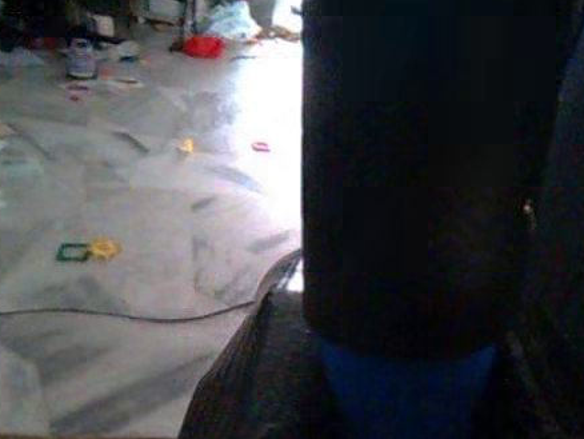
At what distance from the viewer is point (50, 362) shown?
3.698 feet

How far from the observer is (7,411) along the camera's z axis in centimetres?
101.7

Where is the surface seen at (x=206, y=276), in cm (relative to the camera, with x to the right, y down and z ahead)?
(-21.9, 15.0, 142.8)

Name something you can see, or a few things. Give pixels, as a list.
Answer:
- blue handle [402,411]

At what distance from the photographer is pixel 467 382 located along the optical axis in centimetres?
6.0

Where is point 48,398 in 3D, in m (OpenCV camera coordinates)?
(-0.453, 0.336, 1.050)

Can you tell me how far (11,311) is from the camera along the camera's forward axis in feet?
4.049

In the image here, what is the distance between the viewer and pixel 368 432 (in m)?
0.059

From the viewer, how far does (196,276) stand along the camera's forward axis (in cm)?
142.3

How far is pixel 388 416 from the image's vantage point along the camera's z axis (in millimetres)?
60

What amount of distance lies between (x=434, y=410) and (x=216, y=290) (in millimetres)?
1348

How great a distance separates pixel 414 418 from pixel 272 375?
0.018 m

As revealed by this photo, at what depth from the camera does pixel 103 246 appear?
1.485 m
